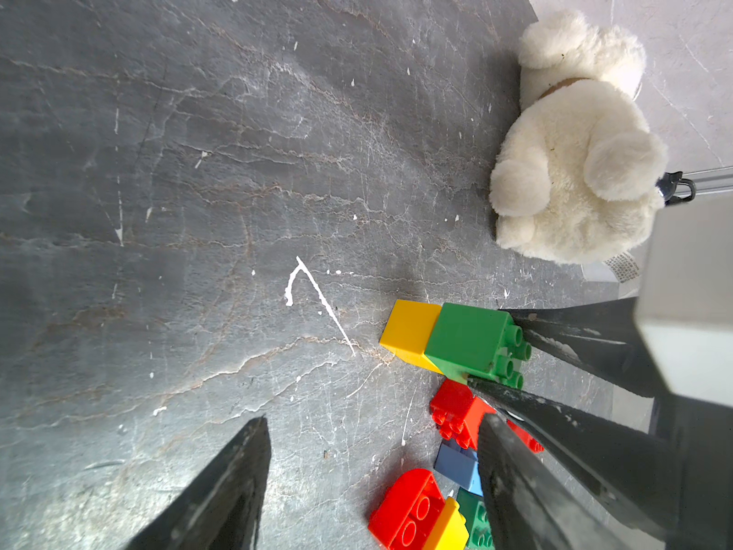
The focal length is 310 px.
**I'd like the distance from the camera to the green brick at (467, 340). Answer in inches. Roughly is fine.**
About 7 inches from the camera.

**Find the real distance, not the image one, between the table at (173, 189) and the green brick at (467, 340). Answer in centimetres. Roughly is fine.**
approx 16 centimetres

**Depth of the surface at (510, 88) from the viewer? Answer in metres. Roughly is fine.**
About 0.33 metres from the camera.

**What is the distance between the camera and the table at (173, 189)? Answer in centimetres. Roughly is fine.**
It's roughly 13 centimetres from the lens.

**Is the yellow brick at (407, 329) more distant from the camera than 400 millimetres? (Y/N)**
N

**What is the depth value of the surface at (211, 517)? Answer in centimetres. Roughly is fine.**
Around 7 centimetres.

